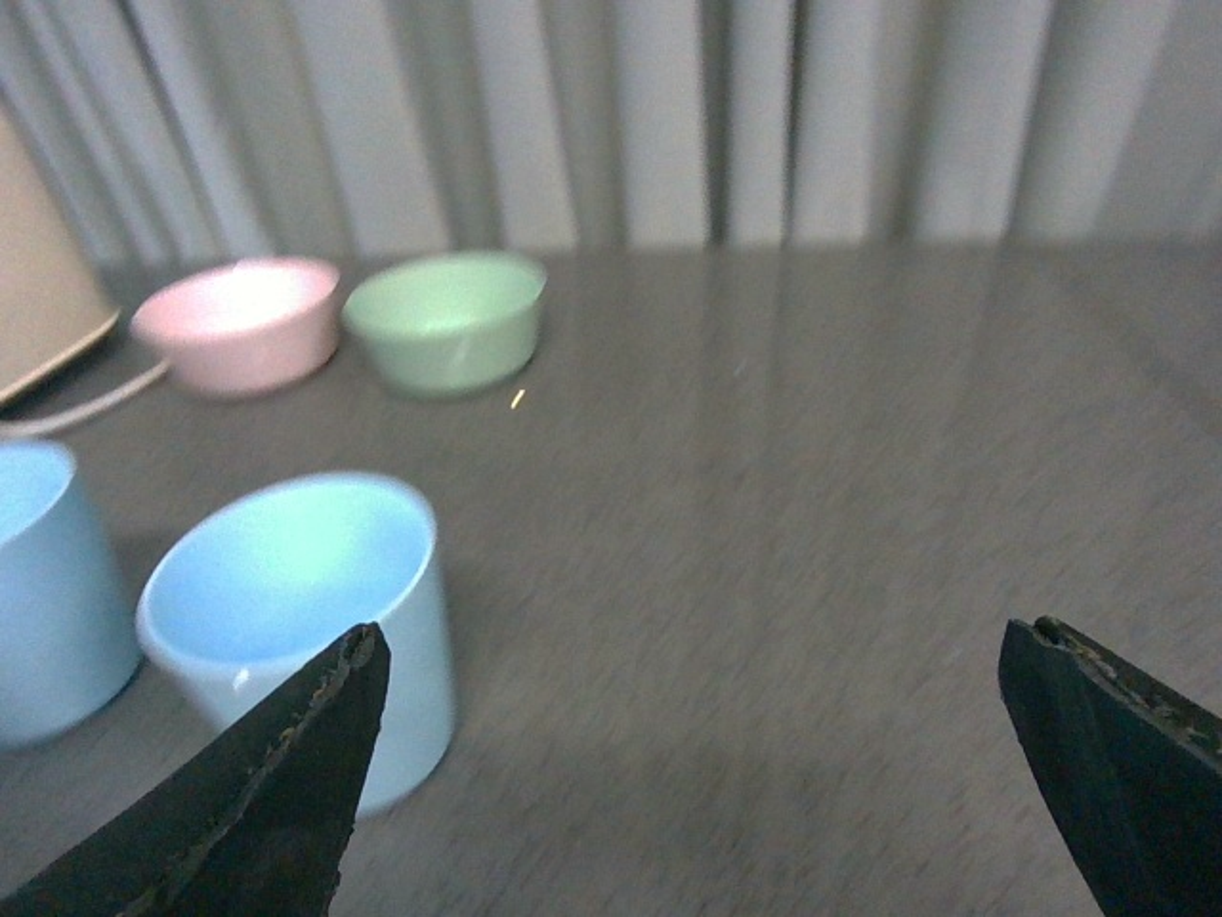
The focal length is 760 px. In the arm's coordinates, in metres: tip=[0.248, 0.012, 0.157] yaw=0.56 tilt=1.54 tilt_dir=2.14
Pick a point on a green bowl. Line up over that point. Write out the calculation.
Green bowl: at (455, 352)
Going straight down, the gripper lands: below the image
Error right in the image ~ -0.107 m
Error up in the image ~ 0.332 m
Image right, in the arm's axes = (cos(yaw), sin(yaw)) = (cos(0.56), sin(0.56)) = (0.847, 0.531)
Image up, in the arm's axes = (-sin(yaw), cos(yaw)) = (-0.531, 0.847)
Move = error right * image right + error up * image up = -0.107 * (0.847, 0.531) + 0.332 * (-0.531, 0.847) = (-0.267, 0.224) m
Target = tip + move = (0.248, 0.012) + (-0.267, 0.224) = (-0.019, 0.236) m
Distance to move = sqrt((-0.267)**2 + 0.224**2) = 0.349 m
Lined up to begin with (within 0.02 m)? 0.349 >= 0.02, so no
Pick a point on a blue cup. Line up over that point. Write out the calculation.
Blue cup: at (69, 648)
Going straight down, the gripper lands: below the image
Error right in the image ~ -0.208 m
Error up in the image ~ 0.118 m
Image right, in the arm's axes = (cos(yaw), sin(yaw)) = (cos(0.56), sin(0.56)) = (0.847, 0.531)
Image up, in the arm's axes = (-sin(yaw), cos(yaw)) = (-0.531, 0.847)
Move = error right * image right + error up * image up = -0.208 * (0.847, 0.531) + 0.118 * (-0.531, 0.847) = (-0.239, -0.011) m
Target = tip + move = (0.248, 0.012) + (-0.239, -0.011) = (0.009, 0.001) m
Distance to move = sqrt((-0.239)**2 + (-0.011)**2) = 0.239 m
Lined up to begin with (within 0.02 m)? 0.239 >= 0.02, so no
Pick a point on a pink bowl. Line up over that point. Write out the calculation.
Pink bowl: at (277, 335)
Going straight down, the gripper lands: below the image
Error right in the image ~ -0.219 m
Error up in the image ~ 0.355 m
Image right, in the arm's axes = (cos(yaw), sin(yaw)) = (cos(0.56), sin(0.56)) = (0.847, 0.531)
Image up, in the arm's axes = (-sin(yaw), cos(yaw)) = (-0.531, 0.847)
Move = error right * image right + error up * image up = -0.219 * (0.847, 0.531) + 0.355 * (-0.531, 0.847) = (-0.374, 0.184) m
Target = tip + move = (0.248, 0.012) + (-0.374, 0.184) = (-0.126, 0.196) m
Distance to move = sqrt((-0.374)**2 + 0.184**2) = 0.417 m
Lined up to begin with (within 0.02 m)? 0.417 >= 0.02, so no
